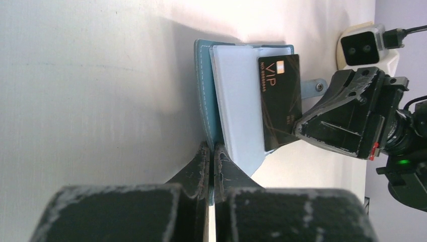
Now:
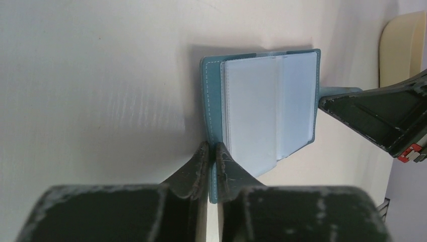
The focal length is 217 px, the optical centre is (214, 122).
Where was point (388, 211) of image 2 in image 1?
[370, 210]
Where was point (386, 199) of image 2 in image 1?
[366, 198]
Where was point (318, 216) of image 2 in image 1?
on the gripper
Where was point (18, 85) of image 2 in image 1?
out of view
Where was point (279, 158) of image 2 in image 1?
hidden
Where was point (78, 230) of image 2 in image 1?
on the gripper
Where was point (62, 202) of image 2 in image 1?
on the gripper
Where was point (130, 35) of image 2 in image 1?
out of view
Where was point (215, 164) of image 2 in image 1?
on the gripper
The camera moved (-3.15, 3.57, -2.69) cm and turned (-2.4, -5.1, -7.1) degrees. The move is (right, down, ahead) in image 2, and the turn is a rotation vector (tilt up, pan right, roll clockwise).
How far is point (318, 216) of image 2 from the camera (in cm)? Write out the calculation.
In image 1: it moves with the camera, so can't triangulate
Depth by eye ≈ 3.1 cm
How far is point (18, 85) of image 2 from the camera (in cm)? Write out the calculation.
In image 1: out of view, so can't triangulate
Depth by eye ≈ 8.5 cm
